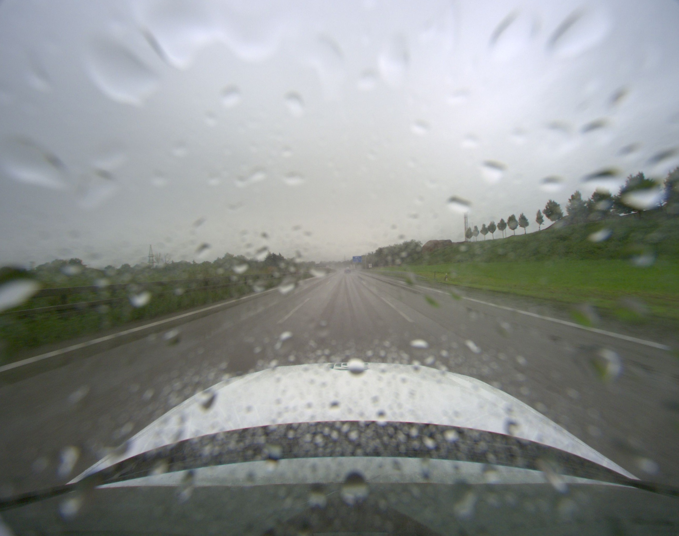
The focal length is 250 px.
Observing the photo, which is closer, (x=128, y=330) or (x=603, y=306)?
(x=128, y=330)

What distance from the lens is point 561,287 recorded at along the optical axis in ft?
49.0

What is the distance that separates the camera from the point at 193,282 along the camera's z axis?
11.8m

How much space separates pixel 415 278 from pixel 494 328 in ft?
88.9

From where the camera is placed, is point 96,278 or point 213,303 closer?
point 96,278

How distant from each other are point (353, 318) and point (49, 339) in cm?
704

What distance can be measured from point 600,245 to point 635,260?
306 inches

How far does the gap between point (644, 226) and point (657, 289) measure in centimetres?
2857

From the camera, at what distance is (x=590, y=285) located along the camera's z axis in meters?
14.3

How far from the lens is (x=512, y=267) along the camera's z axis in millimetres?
33573

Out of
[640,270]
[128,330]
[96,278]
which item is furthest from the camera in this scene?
[640,270]

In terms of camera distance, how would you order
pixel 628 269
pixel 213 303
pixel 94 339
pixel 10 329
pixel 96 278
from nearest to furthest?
pixel 10 329 → pixel 94 339 → pixel 96 278 → pixel 213 303 → pixel 628 269

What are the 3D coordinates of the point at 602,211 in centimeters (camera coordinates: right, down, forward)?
(3860, -816, 3796)

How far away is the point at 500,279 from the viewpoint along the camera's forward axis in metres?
22.9

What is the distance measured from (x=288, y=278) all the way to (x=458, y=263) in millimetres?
42824

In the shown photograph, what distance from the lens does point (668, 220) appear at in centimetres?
2797

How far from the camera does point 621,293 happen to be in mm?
11530

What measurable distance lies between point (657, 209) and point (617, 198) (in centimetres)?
454

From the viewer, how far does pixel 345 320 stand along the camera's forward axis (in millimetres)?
7563

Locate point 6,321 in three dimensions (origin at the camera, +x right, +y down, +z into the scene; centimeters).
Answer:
(-660, 107, 496)

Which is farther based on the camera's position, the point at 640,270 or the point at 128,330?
the point at 640,270

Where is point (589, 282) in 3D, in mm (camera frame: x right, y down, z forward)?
(14596, 953, 15153)

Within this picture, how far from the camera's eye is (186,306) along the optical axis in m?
10.3
